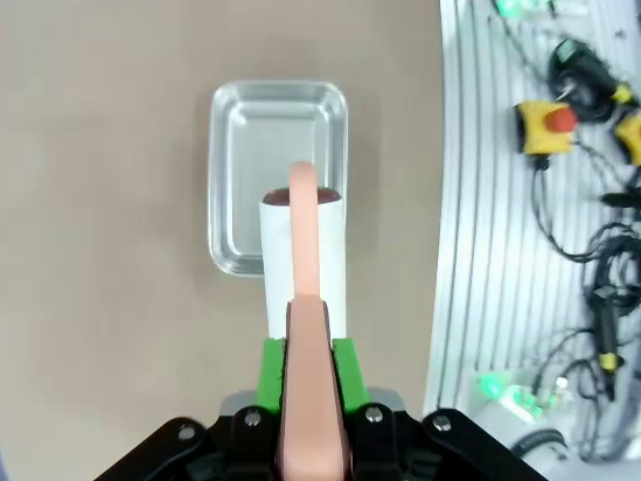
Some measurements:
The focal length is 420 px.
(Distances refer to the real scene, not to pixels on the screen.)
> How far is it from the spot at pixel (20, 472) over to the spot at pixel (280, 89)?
62.9 cm
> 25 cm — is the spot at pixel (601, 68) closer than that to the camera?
no
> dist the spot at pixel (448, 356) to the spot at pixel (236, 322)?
36.2 cm
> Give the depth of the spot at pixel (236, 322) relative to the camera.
45.1 cm
